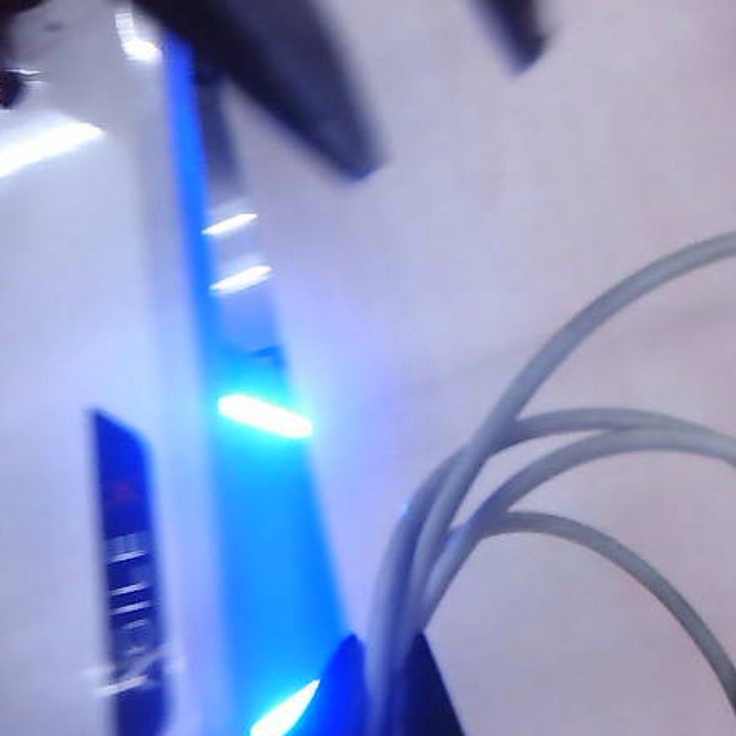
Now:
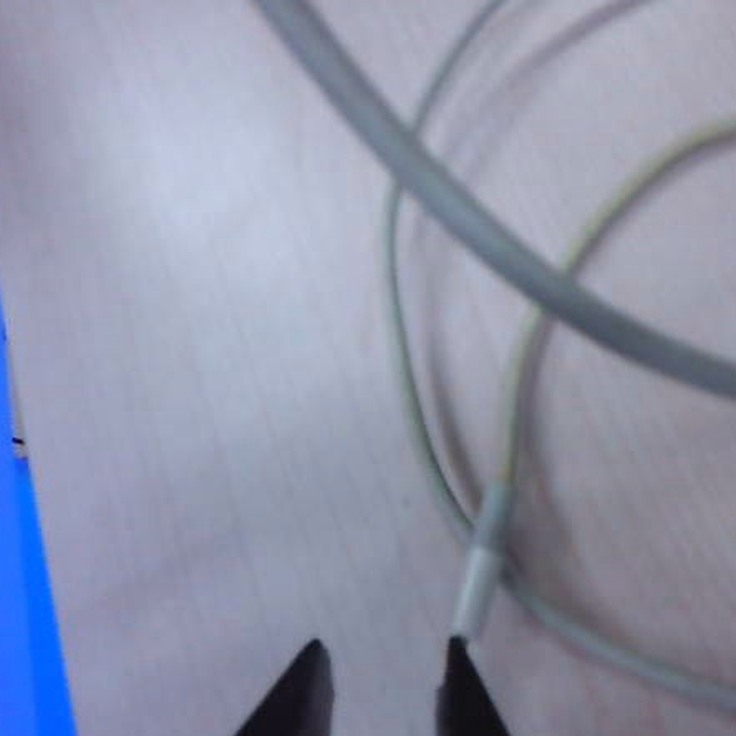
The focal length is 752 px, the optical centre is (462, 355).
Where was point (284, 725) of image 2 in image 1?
on the gripper
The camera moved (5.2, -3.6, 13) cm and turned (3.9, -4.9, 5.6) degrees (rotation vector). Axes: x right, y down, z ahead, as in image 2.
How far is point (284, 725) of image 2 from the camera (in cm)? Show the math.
In image 1: it moves with the camera, so can't triangulate
Estimated depth ≈ 7.9 cm
